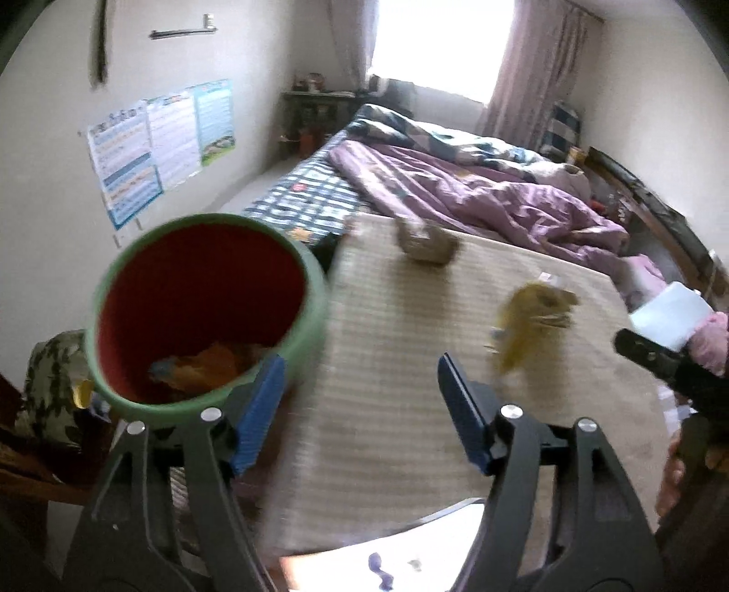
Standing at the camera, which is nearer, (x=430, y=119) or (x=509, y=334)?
(x=509, y=334)

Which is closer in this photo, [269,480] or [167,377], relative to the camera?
[269,480]

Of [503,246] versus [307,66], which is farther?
[307,66]

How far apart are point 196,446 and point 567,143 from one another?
3.049m

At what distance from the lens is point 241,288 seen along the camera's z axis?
0.329 metres

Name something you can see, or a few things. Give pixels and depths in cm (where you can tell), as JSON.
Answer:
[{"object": "ball", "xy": [426, 244], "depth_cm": 32.5}, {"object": "white sheet", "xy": [387, 565]}, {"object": "white box", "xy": [670, 314]}]

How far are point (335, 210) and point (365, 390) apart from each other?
0.920m

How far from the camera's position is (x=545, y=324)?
8.40 inches

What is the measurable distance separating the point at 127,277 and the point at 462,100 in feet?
9.499

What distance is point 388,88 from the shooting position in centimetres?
219.7

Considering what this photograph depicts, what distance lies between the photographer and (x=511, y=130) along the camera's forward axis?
84.54 inches

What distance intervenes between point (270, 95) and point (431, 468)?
2.674 meters

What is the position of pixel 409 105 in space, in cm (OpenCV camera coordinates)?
(44.6, -173.0, 226.4)

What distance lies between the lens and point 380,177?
1.242 m

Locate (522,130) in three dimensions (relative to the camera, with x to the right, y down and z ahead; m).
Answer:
(1.567, -1.518, 2.110)

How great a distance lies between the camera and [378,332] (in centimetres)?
27.3

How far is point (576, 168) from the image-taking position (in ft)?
3.909

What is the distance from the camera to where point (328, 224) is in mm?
974
